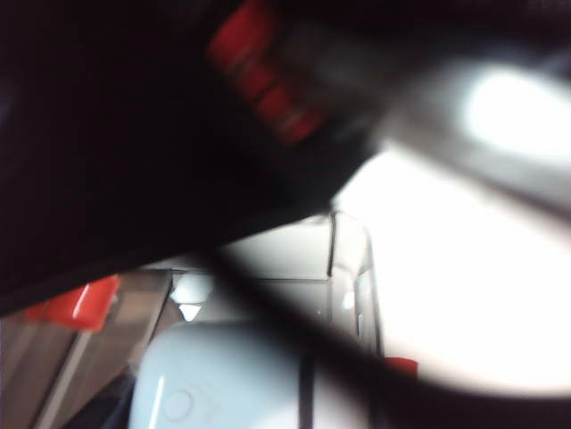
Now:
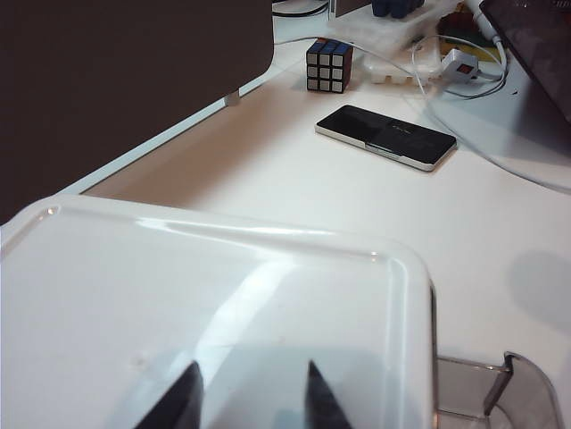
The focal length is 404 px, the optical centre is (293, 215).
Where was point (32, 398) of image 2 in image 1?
out of view
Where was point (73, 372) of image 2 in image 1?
out of view
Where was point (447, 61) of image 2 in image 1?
out of view
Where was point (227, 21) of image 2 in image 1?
out of view
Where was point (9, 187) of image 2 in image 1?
out of view
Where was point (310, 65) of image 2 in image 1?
out of view
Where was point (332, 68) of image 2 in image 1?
out of view
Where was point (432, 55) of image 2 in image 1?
out of view
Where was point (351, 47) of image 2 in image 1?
out of view
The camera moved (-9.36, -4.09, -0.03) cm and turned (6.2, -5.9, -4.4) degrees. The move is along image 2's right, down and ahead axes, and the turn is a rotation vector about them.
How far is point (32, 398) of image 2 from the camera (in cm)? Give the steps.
In image 1: out of view, so can't triangulate
Depth by eye ≈ 11.2 cm
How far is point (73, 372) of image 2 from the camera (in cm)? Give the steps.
In image 1: out of view, so can't triangulate
Depth by eye ≈ 11.8 cm
